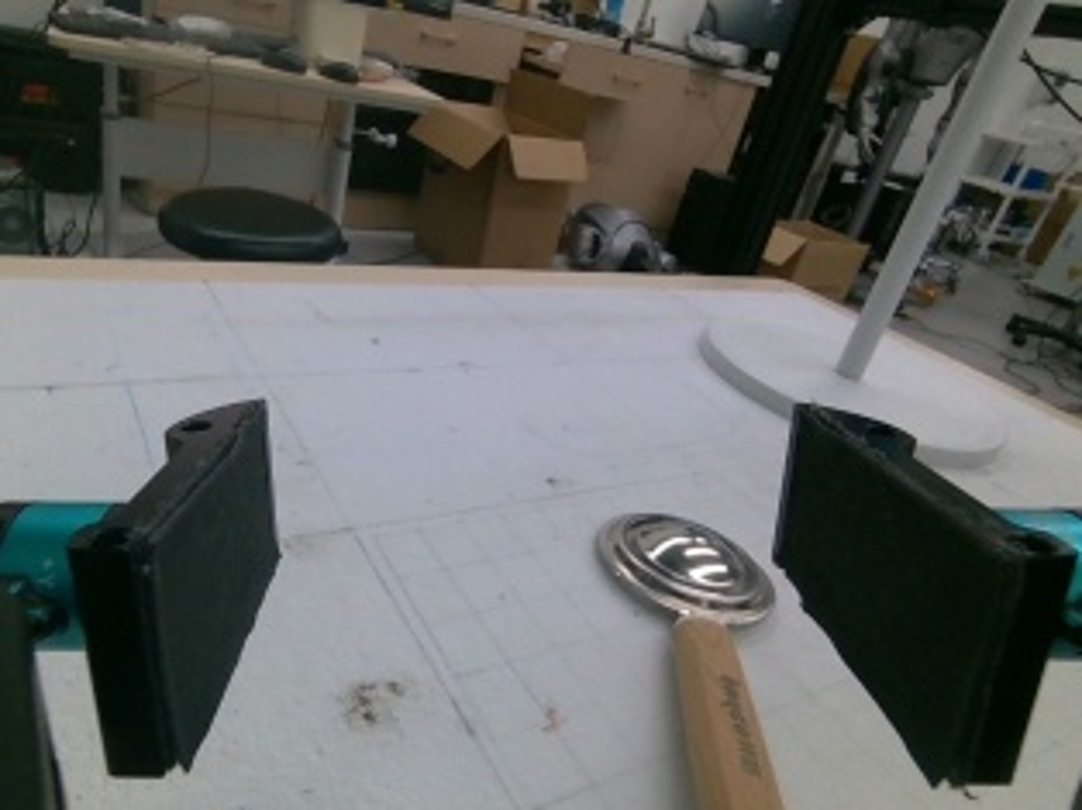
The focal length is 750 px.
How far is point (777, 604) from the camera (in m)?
0.304
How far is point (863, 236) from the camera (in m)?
3.473
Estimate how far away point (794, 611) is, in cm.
30.3
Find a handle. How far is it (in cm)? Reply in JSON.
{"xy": [735, 787], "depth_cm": 20.2}
